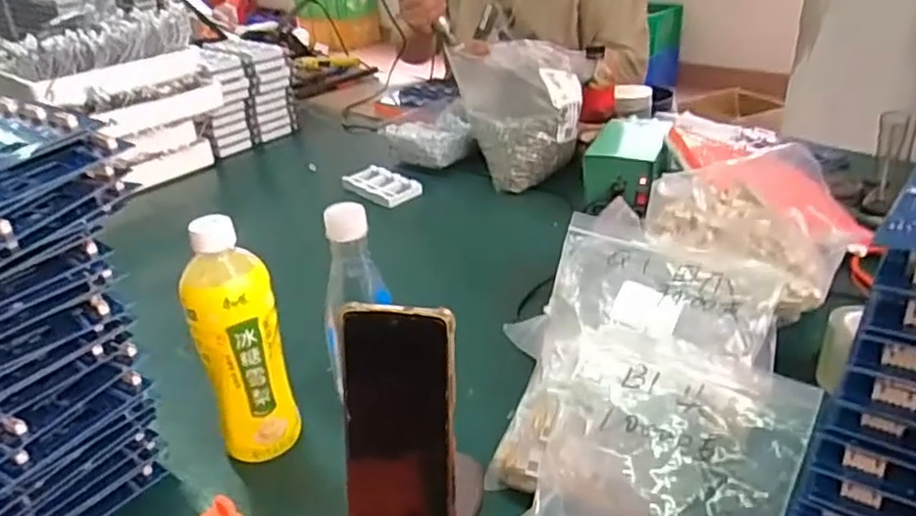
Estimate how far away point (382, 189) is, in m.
1.053
